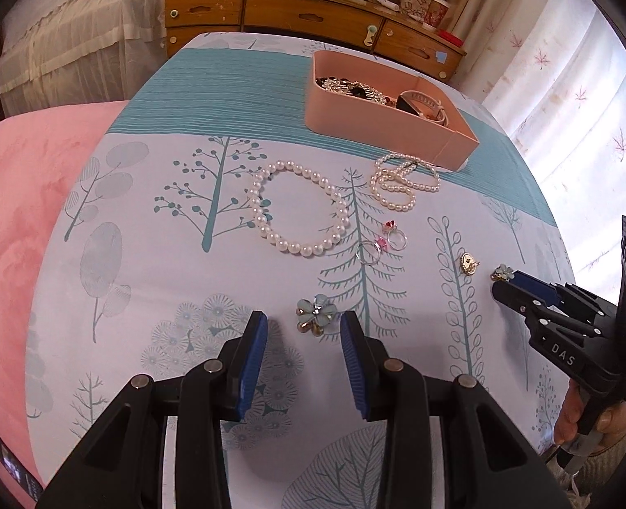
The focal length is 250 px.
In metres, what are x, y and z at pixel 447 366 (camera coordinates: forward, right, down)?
(0.146, 0.094, 0.078)

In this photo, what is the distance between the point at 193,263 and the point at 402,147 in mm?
209

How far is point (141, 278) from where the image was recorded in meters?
0.125

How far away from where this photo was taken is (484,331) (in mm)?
165

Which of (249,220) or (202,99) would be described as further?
(202,99)

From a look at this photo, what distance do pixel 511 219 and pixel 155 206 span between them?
368mm

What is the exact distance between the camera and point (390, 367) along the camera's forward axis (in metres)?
0.077

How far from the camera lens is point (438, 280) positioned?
173mm

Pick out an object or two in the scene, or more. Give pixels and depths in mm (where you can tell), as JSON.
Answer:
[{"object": "watch", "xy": [422, 104], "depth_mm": 268}, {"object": "pink box", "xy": [377, 122], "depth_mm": 196}, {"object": "pearl bracelet", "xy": [299, 208]}, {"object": "red-stone ring", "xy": [395, 235]}, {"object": "pearl necklace", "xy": [402, 182]}, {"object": "pink cover", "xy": [28, 221]}]

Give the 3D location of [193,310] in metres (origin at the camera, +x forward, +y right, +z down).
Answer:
(0.127, -0.066, 0.031)

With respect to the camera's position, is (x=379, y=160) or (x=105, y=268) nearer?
(x=105, y=268)

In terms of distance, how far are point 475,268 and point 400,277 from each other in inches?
3.16

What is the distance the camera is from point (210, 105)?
20.1cm

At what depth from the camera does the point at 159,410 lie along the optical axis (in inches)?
2.40

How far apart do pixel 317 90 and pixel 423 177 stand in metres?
0.127

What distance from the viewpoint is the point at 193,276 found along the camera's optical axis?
0.134 metres

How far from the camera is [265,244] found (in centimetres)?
15.4
